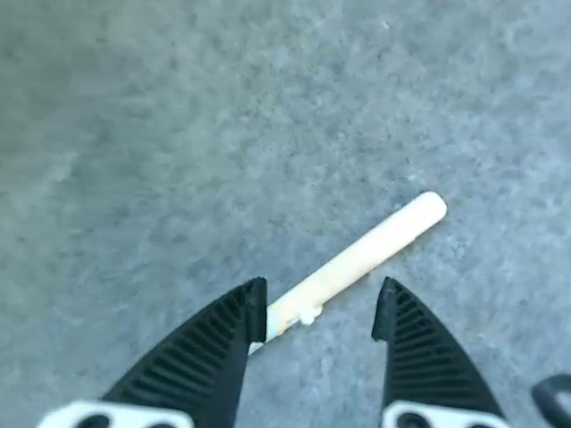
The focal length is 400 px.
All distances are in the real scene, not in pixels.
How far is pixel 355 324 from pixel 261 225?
0.057 metres

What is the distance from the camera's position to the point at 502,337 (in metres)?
0.151

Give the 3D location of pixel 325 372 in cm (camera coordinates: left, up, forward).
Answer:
(-1.3, -6.9, 17.6)

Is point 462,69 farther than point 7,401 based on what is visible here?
No

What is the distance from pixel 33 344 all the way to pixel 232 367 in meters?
0.183

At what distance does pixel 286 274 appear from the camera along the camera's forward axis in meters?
0.172

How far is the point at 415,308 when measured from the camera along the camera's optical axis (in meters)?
0.113

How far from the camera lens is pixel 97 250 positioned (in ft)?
0.653

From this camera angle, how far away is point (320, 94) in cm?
15.3

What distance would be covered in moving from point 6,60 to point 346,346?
0.689 feet

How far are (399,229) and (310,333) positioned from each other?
0.062m

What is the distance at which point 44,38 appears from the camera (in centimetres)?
18.6

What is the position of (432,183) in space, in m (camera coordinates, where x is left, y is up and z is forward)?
(-0.050, 0.011, 0.148)

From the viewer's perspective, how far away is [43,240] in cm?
20.8

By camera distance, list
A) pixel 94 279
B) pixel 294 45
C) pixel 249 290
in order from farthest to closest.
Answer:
1. pixel 94 279
2. pixel 294 45
3. pixel 249 290

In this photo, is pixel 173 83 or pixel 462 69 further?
pixel 173 83

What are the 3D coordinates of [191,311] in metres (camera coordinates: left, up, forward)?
(0.050, -0.046, 0.190)

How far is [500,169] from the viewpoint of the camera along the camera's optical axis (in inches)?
5.51

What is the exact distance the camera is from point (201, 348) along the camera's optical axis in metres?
0.096

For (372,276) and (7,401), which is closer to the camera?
(372,276)

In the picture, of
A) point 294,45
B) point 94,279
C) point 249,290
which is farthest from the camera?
point 94,279

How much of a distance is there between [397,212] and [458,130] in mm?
35

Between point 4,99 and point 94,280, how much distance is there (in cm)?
10.0
